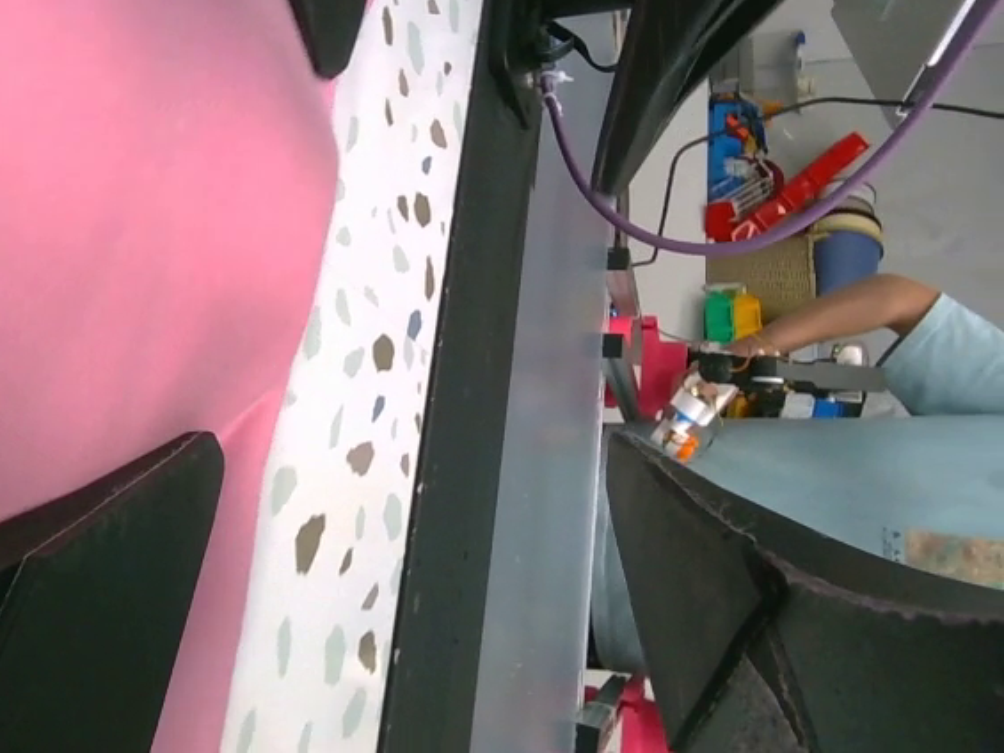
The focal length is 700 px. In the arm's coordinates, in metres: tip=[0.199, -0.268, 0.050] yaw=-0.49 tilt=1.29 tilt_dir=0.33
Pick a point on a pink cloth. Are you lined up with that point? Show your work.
Pink cloth: pixel (89, 345)
Spot straight below the gripper: (249, 430)
Gap right in the image ~ -0.046 m
Gap up in the image ~ 0.024 m
Image right, in the arm's axes = (cos(yaw), sin(yaw)) = (cos(-0.49), sin(-0.49)) = (0.882, -0.471)
Image up, in the arm's axes = (-sin(yaw), cos(yaw)) = (0.471, 0.882)
Move = gap right * image right + gap up * image up = -0.046 * (0.882, -0.471) + 0.024 * (0.471, 0.882) = (-0.029, 0.043) m
New position = tip + move = (0.199, -0.268) + (-0.029, 0.043) = (0.170, -0.225) m
Distance to move = sqrt((-0.029)**2 + 0.043**2) = 0.052 m
Lined up (within 0.02 m)? 0.052 >= 0.02, so no
